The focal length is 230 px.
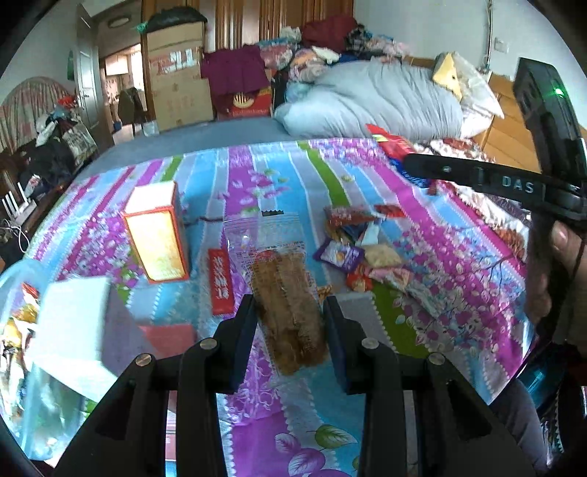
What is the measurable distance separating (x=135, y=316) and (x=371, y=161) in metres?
0.753

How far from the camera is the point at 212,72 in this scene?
1.117 m

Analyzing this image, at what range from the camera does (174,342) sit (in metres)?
0.232

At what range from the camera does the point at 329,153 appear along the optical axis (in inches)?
27.66

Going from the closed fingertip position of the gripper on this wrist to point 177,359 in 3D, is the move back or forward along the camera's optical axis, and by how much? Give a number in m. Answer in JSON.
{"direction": "back", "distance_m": 0.061}

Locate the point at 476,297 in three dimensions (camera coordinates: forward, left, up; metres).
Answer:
(0.304, -0.339, -0.096)

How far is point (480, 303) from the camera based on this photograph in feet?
0.955

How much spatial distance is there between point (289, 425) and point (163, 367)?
0.192 meters

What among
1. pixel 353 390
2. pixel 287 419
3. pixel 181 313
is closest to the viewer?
pixel 353 390

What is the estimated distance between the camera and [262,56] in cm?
115.3

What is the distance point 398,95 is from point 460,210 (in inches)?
22.56

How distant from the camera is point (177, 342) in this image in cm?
23.2

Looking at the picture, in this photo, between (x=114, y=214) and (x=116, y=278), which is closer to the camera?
(x=116, y=278)

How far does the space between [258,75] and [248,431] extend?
167.9 cm

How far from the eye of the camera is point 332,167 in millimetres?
638

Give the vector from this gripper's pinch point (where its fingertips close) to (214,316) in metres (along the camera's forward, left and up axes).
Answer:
(0.150, 0.105, -0.061)

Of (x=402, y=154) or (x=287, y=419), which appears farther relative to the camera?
(x=287, y=419)

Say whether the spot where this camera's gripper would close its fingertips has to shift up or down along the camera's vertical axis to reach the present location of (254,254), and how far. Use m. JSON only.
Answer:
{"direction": "up", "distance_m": 0.029}

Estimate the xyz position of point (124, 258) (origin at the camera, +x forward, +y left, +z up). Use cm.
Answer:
(34.3, 32.2, -2.7)

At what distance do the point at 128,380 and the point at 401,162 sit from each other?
0.212 meters

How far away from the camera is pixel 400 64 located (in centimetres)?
77.7

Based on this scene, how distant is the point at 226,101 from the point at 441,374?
66.67 inches

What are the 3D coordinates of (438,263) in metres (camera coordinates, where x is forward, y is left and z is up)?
(0.366, -0.279, -0.036)

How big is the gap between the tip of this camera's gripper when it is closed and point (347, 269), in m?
0.235

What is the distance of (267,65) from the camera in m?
1.193

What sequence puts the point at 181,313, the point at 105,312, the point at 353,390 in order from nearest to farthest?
1. the point at 353,390
2. the point at 105,312
3. the point at 181,313

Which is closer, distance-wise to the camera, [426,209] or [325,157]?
[426,209]
